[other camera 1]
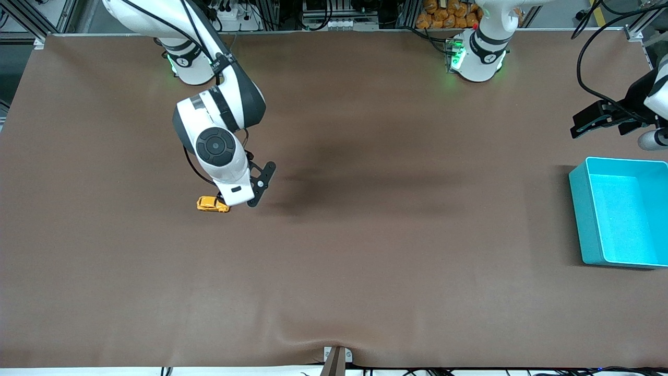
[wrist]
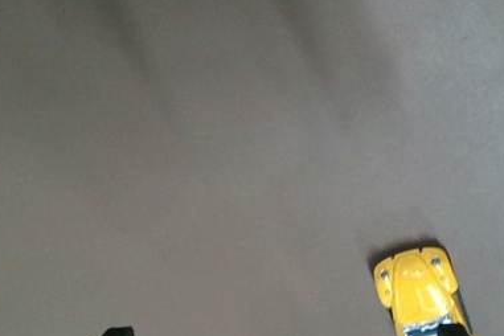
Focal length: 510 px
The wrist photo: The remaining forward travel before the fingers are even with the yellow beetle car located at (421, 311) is 12.6cm.
